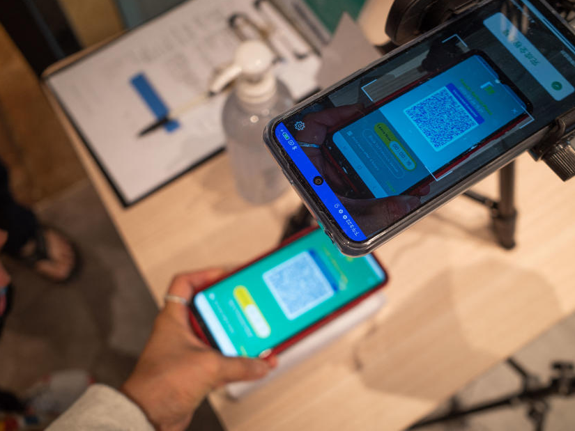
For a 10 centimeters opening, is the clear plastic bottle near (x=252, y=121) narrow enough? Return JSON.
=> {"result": true}
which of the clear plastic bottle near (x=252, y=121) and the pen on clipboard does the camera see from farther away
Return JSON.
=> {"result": "pen on clipboard"}
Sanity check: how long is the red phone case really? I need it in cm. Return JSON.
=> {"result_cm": 16}
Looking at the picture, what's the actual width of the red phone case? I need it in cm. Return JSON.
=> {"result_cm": 8}
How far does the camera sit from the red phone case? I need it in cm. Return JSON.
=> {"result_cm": 44}
